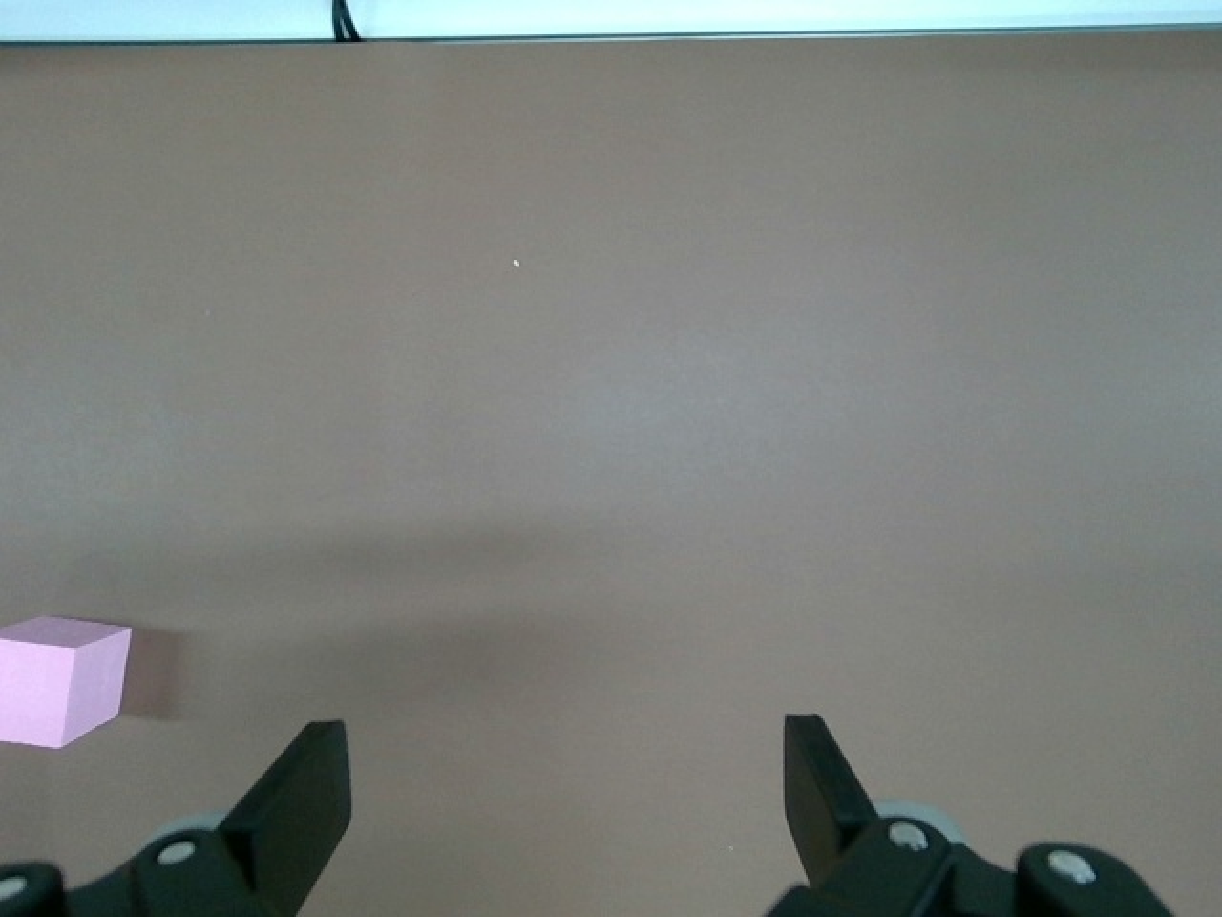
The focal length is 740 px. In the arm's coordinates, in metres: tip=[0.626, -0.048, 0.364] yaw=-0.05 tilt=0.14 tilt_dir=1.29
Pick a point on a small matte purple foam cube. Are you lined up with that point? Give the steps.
Small matte purple foam cube: pixel (62, 663)
Where the gripper would land: (580, 554)
Error right in the image ≈ -0.323 m
Error up in the image ≈ -0.055 m
Image right, in the arm's axes = (cos(yaw), sin(yaw)) = (cos(-0.05), sin(-0.05)) = (0.999, -0.050)
Image up, in the arm's axes = (-sin(yaw), cos(yaw)) = (0.050, 0.999)
Move = error right × image right + error up × image up = -0.323 × (0.999, -0.050) + (-0.055) × (0.050, 0.999) = (-0.325, -0.039) m
Goal = tip + move = (0.626, -0.048) + (-0.325, -0.039) = (0.301, -0.087) m
Length of the move = √((-0.325)² + (-0.039)²) = 0.327 m
Lined up (within 0.02 m)? 0.327 ≥ 0.02, so no
